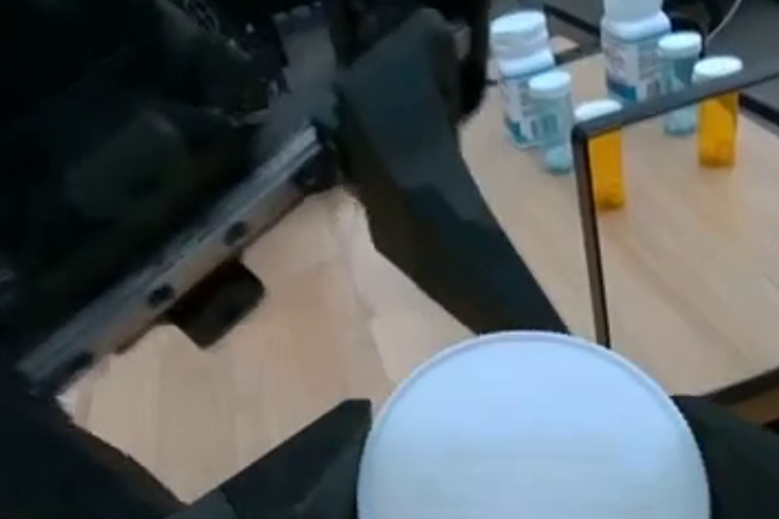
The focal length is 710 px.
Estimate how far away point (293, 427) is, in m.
0.404
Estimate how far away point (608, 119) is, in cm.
21.8
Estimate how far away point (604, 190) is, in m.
0.420
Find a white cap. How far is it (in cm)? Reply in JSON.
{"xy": [535, 482], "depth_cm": 9.0}
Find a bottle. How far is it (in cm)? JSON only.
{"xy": [520, 47], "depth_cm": 47.5}
